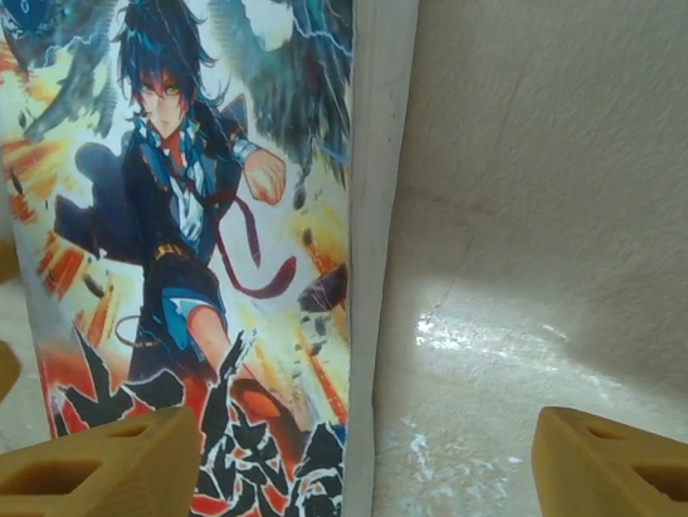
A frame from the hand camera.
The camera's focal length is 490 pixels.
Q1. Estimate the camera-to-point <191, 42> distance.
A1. 114 mm

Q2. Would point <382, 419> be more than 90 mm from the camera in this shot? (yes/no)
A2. yes

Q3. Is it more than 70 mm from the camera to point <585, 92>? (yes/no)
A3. yes

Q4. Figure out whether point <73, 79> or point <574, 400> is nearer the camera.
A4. point <574, 400>

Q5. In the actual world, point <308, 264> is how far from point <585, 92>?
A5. 69 mm

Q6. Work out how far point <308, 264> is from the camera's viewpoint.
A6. 116 mm

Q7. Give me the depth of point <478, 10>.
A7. 96 mm

